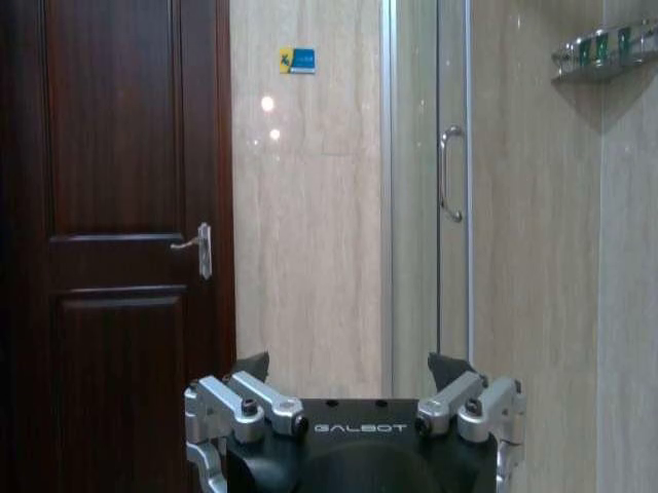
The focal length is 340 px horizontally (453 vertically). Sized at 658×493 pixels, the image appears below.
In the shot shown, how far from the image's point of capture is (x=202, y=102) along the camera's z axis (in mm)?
1193

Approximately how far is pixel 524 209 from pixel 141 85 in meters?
1.439

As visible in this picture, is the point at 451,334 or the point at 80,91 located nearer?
the point at 451,334

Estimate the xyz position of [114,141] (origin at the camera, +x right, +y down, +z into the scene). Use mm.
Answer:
(-759, -292, 1161)

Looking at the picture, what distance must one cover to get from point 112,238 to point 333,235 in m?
0.771

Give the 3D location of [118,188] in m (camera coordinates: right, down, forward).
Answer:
(-0.746, -0.168, 1.164)

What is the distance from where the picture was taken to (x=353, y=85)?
3.837ft

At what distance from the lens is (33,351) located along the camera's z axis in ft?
3.727

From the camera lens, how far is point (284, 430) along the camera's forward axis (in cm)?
13.1

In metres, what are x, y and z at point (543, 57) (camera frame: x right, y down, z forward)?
(0.801, -0.559, 1.268)

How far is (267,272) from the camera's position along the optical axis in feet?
3.723

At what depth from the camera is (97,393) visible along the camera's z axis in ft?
3.823

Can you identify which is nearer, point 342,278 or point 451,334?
point 451,334

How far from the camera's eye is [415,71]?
3.786 ft

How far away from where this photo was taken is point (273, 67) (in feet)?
3.722

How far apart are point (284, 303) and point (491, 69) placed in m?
0.994

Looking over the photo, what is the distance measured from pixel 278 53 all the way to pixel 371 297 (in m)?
0.704

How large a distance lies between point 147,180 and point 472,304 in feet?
3.576

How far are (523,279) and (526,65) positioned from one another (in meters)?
0.609

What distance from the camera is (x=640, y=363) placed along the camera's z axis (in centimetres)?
108.8
